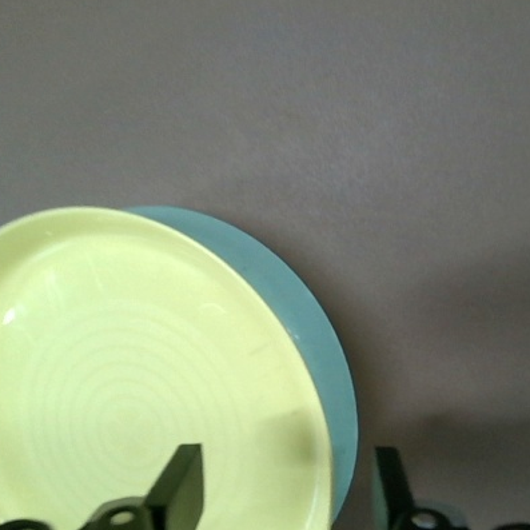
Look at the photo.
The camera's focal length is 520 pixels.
Input: In the end effector's frame, what is the left/right and up/down move toward the yellow plate at (95, 378)? (Unit: metres) Reply in plain English.
Output: 0.089 m to the left and 0.013 m up, roughly.
Input: Tell me the sideways offset of the green plate at (315, 338) relative to the end effector. (Unit: metres) Reply in plain English.
Output: Approximately 0.008 m to the right.
Input: Determine the axial distance between the fingertips and the yellow plate at (95, 378). (Unit: metres) Reply in plain English.
Output: 0.063 m or so.
Input: How much does the wrist need to advance for the fingertips to be even with the green plate at (315, 338)? (Unit: metres) Reply in plain English.
Output: About 0.041 m.
